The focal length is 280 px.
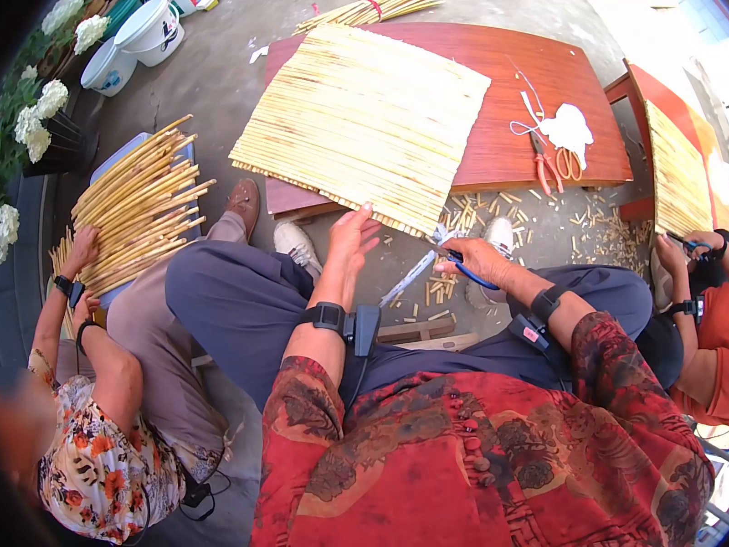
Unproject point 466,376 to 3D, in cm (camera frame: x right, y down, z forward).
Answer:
(11.1, 11.4, 28.0)

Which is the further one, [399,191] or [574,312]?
[399,191]

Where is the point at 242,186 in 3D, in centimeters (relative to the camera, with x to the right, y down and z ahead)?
(-33.0, -23.0, 67.6)

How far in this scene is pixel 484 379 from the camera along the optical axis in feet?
0.90

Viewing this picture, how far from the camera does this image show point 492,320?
2.232 feet

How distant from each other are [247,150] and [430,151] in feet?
1.14

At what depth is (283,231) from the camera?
0.67 m

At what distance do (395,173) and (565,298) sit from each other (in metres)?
0.34

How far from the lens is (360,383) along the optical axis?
346 mm

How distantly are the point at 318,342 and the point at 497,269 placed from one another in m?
0.29

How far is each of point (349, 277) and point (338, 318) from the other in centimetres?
7.3

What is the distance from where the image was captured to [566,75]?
44.3 centimetres

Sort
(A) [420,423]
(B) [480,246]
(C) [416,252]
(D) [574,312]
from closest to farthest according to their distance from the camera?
(A) [420,423]
(D) [574,312]
(B) [480,246]
(C) [416,252]

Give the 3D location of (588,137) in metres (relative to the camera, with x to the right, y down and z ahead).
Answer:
(0.516, -0.319, 0.438)

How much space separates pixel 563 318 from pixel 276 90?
649mm

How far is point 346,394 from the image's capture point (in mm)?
352

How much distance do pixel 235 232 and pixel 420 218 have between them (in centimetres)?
43.1

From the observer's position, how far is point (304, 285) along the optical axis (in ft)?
1.65

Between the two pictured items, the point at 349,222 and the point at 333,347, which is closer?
the point at 333,347

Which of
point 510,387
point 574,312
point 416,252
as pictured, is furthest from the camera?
point 416,252

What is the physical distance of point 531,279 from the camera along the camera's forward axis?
364 millimetres

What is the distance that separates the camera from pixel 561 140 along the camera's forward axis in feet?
1.52

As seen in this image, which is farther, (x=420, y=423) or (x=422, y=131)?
(x=422, y=131)
